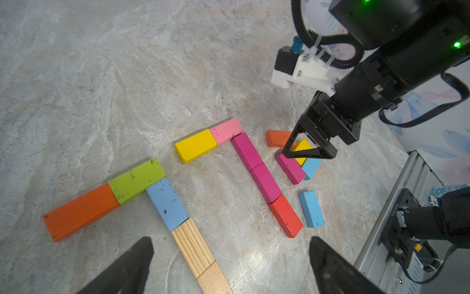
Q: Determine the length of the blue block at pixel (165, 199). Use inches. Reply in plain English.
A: The estimated length of the blue block at pixel (165, 199) is 2.3 inches.
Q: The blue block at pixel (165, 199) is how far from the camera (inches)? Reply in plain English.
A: Seen from the camera, the blue block at pixel (165, 199) lies at a depth of 8.1 inches.
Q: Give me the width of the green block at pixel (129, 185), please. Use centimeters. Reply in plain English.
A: Measured across, the green block at pixel (129, 185) comes to 3.0 centimeters.
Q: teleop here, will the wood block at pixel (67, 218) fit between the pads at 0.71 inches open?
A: Nope
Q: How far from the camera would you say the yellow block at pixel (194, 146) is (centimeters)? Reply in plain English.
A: The distance between the lens and the yellow block at pixel (194, 146) is 24.6 centimeters.
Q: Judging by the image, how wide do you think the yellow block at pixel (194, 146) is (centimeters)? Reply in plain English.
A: From the image, the width of the yellow block at pixel (194, 146) is estimated at 3.1 centimeters.
